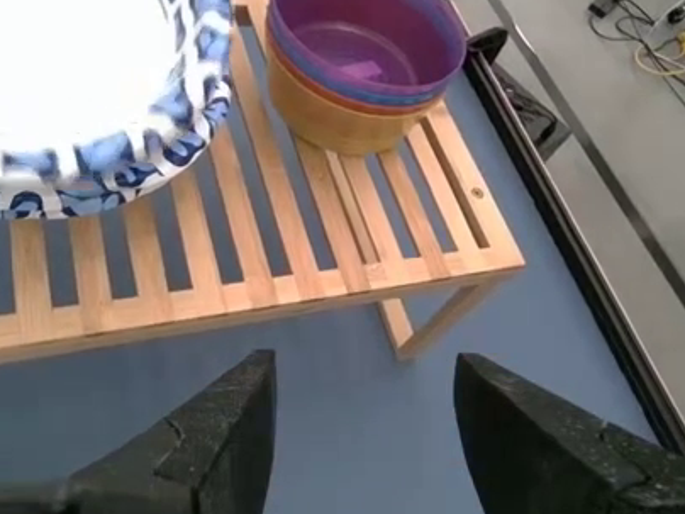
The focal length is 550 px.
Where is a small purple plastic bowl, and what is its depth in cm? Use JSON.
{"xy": [365, 26], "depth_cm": 36.0}
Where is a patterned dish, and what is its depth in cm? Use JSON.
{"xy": [22, 94], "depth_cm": 28.3}
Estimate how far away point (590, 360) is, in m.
0.548
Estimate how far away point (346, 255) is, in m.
0.305
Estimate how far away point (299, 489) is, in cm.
41.6
